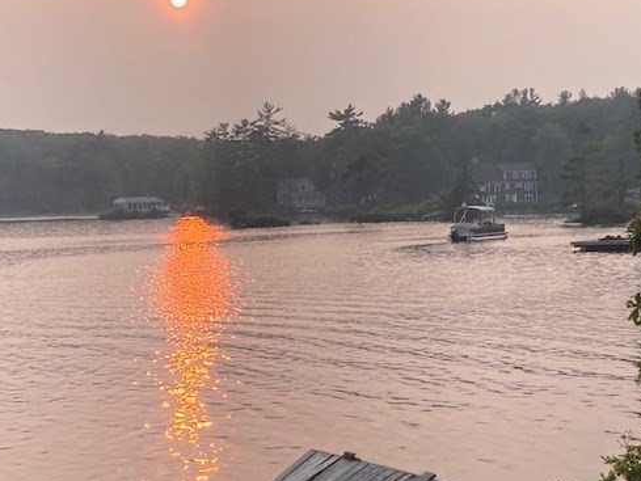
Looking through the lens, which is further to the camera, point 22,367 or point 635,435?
point 22,367

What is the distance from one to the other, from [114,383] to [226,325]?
59.7ft

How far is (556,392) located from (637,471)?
22309mm

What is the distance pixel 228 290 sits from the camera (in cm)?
7866

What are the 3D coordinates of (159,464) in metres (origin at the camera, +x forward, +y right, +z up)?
(27.68, -4.80, -6.66)

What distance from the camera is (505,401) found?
3422cm

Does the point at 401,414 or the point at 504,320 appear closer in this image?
the point at 401,414

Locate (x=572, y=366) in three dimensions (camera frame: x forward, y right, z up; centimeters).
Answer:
(4026, 1077, -538)

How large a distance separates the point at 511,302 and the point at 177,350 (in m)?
26.0

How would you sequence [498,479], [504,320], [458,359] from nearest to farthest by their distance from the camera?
[498,479] < [458,359] < [504,320]

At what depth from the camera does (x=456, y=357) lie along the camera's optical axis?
43732 millimetres

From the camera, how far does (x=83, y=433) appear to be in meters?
31.3

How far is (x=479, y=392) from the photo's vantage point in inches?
1414

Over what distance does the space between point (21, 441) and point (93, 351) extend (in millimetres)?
17858

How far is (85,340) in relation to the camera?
172 feet

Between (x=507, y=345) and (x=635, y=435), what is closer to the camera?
(x=635, y=435)

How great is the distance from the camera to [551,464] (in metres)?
26.6

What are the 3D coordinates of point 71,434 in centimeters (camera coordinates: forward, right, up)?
(3119, -838, -652)

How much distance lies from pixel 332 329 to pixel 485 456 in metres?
26.2

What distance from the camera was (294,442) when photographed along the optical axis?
2962 cm

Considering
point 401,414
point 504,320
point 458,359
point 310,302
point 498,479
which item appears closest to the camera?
point 498,479

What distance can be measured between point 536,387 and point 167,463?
51.2ft

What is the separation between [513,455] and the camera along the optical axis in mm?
27646
